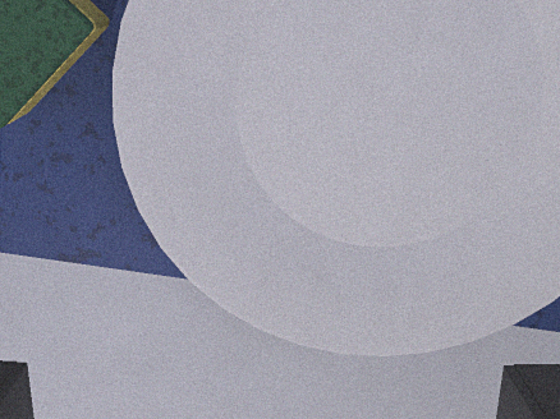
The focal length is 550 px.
What is the remaining forward travel for the fingers to reach the plate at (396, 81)? Reply in plain English.
Along where the gripper points, the separation between its tips and the plate is 17.2 centimeters.
What is the remaining forward travel for the fingers to reach pixel (430, 188)? Reply in plain English.
Along where the gripper points, the separation between its tips and pixel (430, 188) is 17.2 centimeters.
Sideways adjustment for the plate? Reply in plain English.
Taken left-right from the claw, the plate is located 5.8 centimeters right.
Relative to where the hand is now, is pixel (430, 188) left or right? Reply in plain English.
With respect to the fingers, pixel (430, 188) is located on the right.
Teleop check: in the wrist view, should I jog up or down to line up with the plate, and how far? Reply in plain English.
In the wrist view, the vertical jog that puts the tool tip in line with the plate is 2.3 centimeters up.
